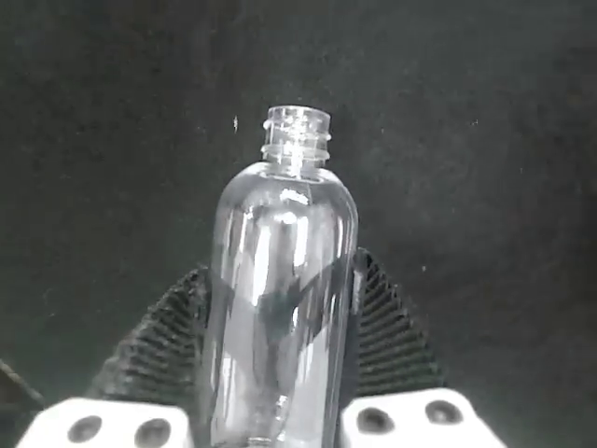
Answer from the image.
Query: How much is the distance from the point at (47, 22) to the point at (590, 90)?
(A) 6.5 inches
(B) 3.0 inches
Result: A
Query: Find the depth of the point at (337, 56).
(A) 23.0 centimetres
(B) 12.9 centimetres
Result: B
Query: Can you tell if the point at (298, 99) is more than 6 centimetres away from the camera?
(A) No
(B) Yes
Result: B
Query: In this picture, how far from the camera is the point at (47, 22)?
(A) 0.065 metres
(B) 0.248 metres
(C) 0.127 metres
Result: C
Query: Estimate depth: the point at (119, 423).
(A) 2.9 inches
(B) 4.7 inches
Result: A
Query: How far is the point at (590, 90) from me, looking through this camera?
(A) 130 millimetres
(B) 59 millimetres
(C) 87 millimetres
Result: A
